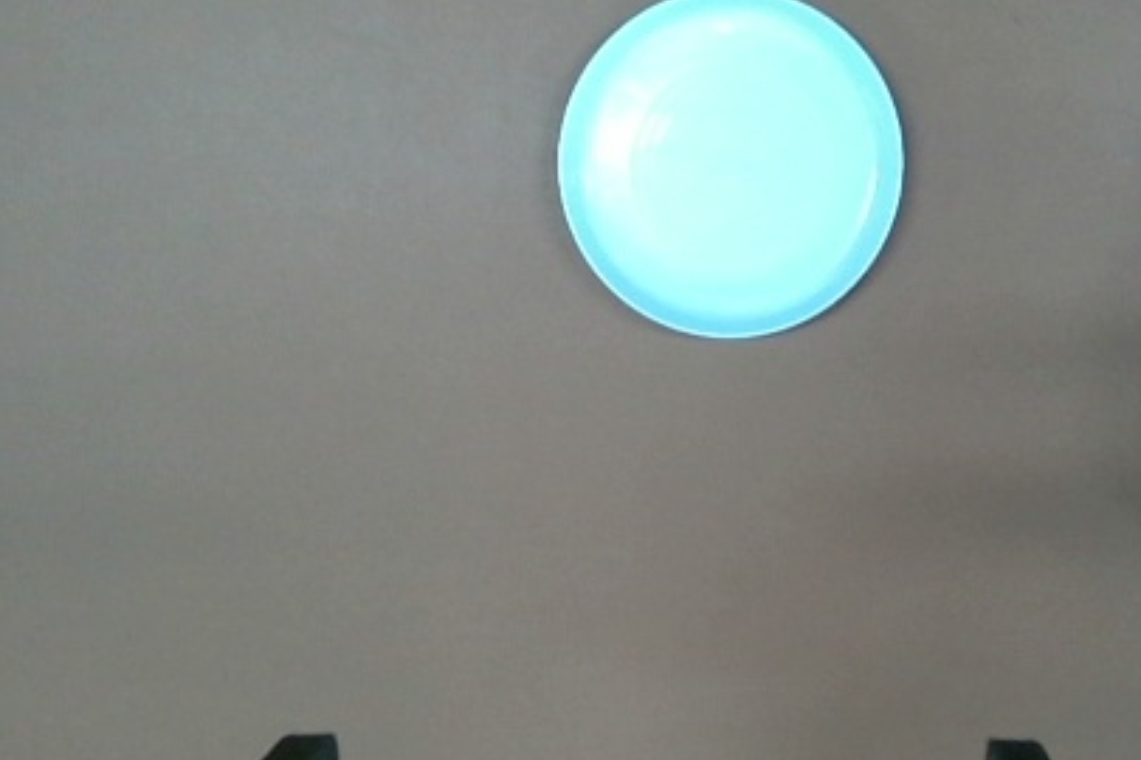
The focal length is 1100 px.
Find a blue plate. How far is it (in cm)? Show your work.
Pixel: (731, 139)
Edge pixels: (559, 163), (902, 163)
Span in the image = 902 - 559 = 343 px
Actual span: about 18.5 cm
Depth = focal length * actual span / span in the image = 1100 * 18.5 / 343 = 59.3 cm
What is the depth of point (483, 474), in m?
0.636
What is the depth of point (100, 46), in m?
0.605
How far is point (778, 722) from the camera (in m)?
0.654
